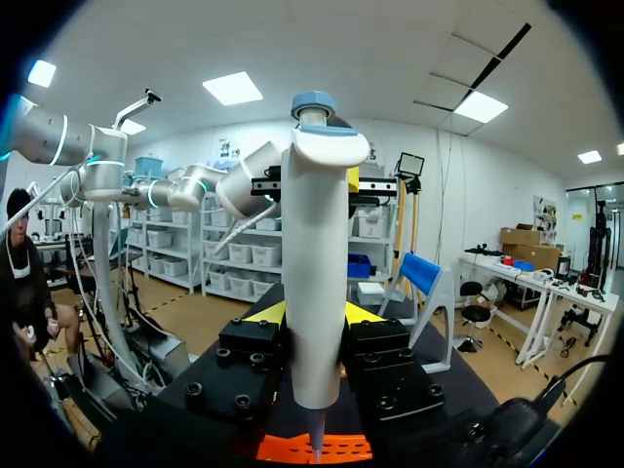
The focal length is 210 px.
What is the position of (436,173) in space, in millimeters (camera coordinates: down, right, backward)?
(-779, 1717, -2514)

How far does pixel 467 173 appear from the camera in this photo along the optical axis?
244.6cm

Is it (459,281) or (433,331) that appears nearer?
(433,331)

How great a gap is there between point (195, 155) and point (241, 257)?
2081 millimetres

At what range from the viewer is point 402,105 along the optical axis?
6.957ft

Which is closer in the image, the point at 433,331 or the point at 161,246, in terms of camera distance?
the point at 433,331

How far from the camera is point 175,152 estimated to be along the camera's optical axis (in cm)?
300.9

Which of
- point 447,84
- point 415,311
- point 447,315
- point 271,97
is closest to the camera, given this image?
point 447,315

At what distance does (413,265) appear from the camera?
0.525m

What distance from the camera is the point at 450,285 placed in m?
0.350

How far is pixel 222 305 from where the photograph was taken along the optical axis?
88.13 inches

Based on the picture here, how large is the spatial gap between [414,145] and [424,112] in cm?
53.2

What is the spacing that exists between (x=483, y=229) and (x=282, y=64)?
11.397 feet

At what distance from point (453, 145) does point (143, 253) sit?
5257 mm

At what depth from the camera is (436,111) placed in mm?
2042

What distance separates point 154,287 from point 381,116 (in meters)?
4.167

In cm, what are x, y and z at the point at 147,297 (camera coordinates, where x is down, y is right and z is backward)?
(92.4, -221.2, -190.6)

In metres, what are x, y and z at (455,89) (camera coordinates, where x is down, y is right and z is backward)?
(-1.508, 1.522, -1.467)

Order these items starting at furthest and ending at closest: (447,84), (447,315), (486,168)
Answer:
(486,168) → (447,84) → (447,315)

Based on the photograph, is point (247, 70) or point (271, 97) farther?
point (271, 97)

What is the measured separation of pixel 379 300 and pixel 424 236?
2104mm

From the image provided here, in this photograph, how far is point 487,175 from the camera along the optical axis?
2392mm

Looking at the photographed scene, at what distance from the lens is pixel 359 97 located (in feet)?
6.879
